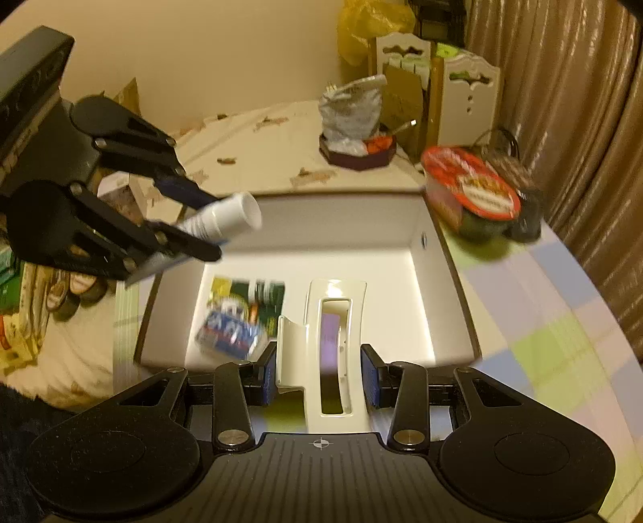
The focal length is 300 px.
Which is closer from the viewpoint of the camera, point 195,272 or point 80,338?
point 195,272

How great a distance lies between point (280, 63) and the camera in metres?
1.304

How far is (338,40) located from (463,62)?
78.4 centimetres

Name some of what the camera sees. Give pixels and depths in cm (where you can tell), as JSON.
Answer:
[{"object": "tube", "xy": [225, 217]}, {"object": "dark brown tray", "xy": [358, 153], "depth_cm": 103.6}, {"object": "box", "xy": [362, 237], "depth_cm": 44.9}, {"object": "blue packet", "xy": [229, 334], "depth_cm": 35.4}, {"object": "green packet", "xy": [261, 298], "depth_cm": 39.8}, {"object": "red-lidded bowl", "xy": [470, 189], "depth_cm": 41.5}]

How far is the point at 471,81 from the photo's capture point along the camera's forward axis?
85.7 centimetres

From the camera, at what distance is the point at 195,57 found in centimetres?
112.5

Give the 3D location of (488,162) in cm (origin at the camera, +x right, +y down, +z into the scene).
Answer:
(33.3, -22.3, 47.8)

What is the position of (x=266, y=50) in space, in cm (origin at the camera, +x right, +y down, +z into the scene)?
(-26.0, -119.1, 122.4)

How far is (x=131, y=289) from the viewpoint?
16.99 inches

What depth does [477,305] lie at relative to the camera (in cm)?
38.3

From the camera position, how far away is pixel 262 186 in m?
1.037

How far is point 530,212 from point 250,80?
1516mm

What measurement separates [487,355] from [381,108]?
107.9 centimetres

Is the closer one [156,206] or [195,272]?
[195,272]

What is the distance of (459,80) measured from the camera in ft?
2.768

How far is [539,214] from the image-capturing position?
16.67 inches

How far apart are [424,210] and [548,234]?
334 millimetres

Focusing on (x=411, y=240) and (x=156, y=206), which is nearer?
(x=411, y=240)
